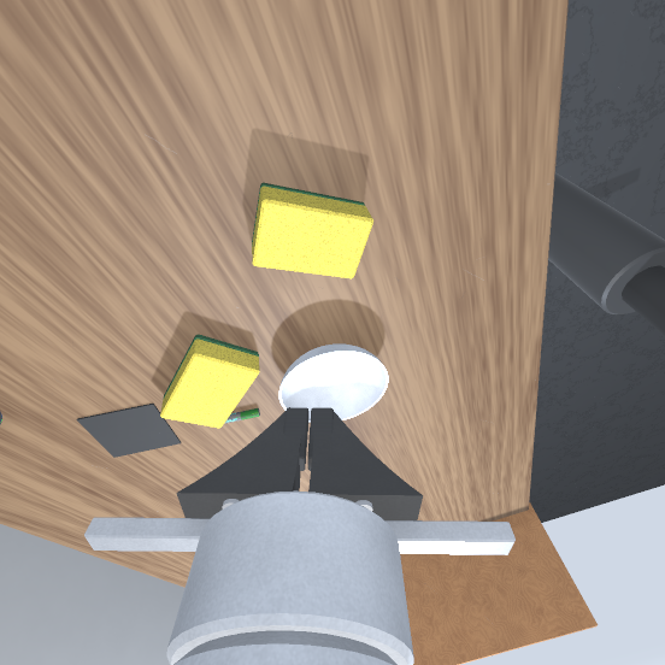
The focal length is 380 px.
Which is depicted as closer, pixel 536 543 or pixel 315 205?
pixel 315 205

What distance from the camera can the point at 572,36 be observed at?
1.056m

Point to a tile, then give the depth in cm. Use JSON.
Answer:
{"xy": [130, 430], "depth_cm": 46.0}

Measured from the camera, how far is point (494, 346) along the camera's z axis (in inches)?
18.86

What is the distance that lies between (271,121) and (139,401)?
330 millimetres

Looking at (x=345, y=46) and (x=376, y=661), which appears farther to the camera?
(x=345, y=46)

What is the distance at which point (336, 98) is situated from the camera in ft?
0.868

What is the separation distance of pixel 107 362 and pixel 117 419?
94 millimetres

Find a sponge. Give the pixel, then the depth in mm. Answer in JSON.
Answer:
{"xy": [309, 231], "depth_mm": 292}

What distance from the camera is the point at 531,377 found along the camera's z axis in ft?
1.775

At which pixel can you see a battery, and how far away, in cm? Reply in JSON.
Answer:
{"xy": [243, 416], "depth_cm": 46.9}

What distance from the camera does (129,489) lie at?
55.1 centimetres

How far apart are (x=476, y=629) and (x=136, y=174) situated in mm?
1013

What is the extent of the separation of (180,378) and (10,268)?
16.1cm

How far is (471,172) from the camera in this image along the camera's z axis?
0.319m

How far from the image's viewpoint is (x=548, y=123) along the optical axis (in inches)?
11.91

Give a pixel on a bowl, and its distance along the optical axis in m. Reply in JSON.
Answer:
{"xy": [335, 381], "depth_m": 0.463}

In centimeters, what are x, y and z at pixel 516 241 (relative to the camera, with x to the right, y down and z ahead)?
(18.0, -8.9, 37.5)

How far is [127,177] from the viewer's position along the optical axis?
0.902 feet

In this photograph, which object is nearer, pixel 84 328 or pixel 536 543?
pixel 84 328

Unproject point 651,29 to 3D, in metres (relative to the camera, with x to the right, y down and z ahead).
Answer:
(0.897, -0.854, 1.079)
